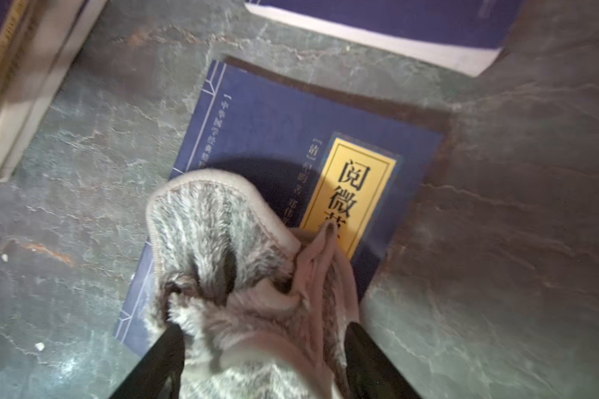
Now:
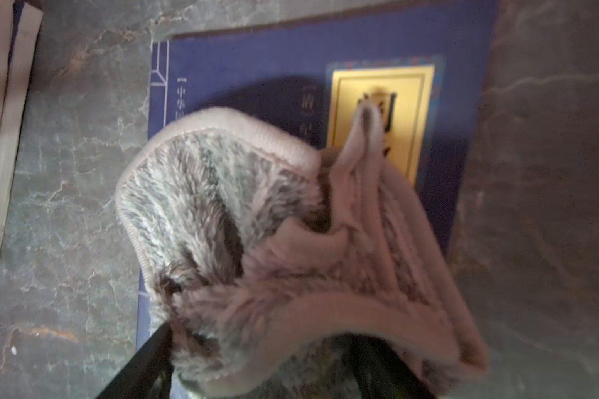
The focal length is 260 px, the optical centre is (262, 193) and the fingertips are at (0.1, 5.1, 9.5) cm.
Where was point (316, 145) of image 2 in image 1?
[310, 180]
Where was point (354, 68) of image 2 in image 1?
[349, 141]
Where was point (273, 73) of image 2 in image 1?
[295, 121]
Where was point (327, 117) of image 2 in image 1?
[323, 166]
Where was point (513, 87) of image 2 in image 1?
[441, 188]
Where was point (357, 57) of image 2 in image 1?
[353, 135]
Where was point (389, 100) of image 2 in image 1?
[364, 170]
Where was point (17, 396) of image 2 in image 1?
out of view
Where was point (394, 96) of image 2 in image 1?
[368, 169]
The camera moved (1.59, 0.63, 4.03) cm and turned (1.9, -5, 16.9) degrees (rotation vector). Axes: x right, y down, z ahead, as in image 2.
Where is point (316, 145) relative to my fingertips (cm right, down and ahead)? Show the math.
Same point in image 1: (310, 180)
Lens distortion: small
Corrected for the turn = (310, 180) rotated by (-1.9, 5, -16.9) degrees = (329, 171)
Shift in y = 171 − 145 = 26 px
Pixels from centre = 171 − 193 = -22 px
Depth = (focal length × move down − pixels from centre × move ahead) / shift = (260 × 0.63 − (-22) × 4.03) / 26 = (163.8 − (-88.66)) / 26 = 252.46 / 26 = 9.7 cm
Right of the camera = (x − centre x) × depth / focal length = (316 − 262) × 9.7 / 260 = 2.0 cm
Down from the camera = (y − centre y) × depth / focal length = (145 − 193) × 9.7 / 260 = -1.8 cm
From the fingertips = (right, down, depth) − fingertips = (2.0, -1.8, 9.7) − (0.1, 5.1, 9.5) = (1.9, -6.9, 0.2) cm
Between the fingers? no
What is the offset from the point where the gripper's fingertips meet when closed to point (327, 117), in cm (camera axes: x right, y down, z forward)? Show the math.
Same point in image 1: (323, 166)
Lens distortion: small, but non-square pixels can throw off triangulation
Estimated depth ≈ 10.3 cm
Right of the camera ≈ 2.6 cm
Down from the camera ≈ -2.8 cm
From the fingertips = (right, down, depth) − fingertips = (2.6, -2.8, 10.3) − (0.1, 5.1, 9.5) = (2.5, -7.9, 0.8) cm
Between the fingers? no
